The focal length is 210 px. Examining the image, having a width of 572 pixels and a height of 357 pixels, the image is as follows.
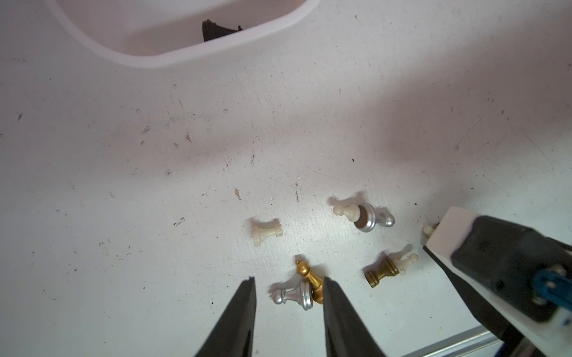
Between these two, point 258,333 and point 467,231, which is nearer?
point 467,231

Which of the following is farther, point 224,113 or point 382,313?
point 382,313

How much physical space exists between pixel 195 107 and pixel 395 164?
19.1 cm

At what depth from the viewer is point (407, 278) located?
9.16 inches

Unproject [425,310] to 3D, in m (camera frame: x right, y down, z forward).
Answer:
(0.155, 0.137, 0.242)

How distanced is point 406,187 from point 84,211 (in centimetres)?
30.0

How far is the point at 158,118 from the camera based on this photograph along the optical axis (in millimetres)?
182

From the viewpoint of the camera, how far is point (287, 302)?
22.6 centimetres

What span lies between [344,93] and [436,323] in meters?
0.261

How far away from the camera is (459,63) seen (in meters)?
0.193

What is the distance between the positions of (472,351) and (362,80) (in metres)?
0.321

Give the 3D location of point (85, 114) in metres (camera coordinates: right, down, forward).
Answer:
(-0.167, -0.051, 0.177)

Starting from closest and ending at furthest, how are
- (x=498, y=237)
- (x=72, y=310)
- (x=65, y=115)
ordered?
(x=498, y=237)
(x=65, y=115)
(x=72, y=310)

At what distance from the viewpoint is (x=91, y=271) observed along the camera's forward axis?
0.203 m

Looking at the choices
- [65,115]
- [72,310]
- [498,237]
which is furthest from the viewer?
[72,310]

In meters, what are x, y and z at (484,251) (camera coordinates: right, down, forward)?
(0.103, 0.036, 0.112)

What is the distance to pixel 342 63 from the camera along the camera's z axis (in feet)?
0.607

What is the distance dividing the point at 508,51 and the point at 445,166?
112 mm

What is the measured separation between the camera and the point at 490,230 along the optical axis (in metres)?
0.115

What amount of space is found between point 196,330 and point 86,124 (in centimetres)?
20.8

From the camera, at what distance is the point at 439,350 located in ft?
0.831

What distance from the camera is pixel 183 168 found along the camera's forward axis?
19.2 cm

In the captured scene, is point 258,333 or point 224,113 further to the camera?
point 258,333
